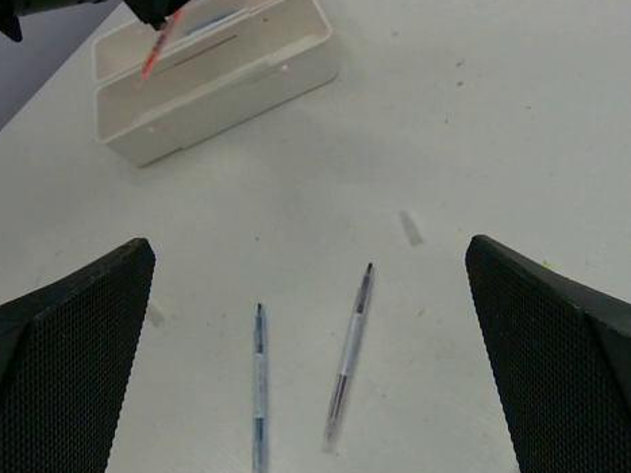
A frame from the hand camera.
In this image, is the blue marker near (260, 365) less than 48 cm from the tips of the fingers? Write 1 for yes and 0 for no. 1
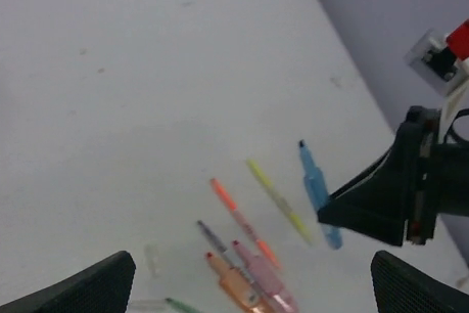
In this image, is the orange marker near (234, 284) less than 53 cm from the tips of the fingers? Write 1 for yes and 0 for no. 1
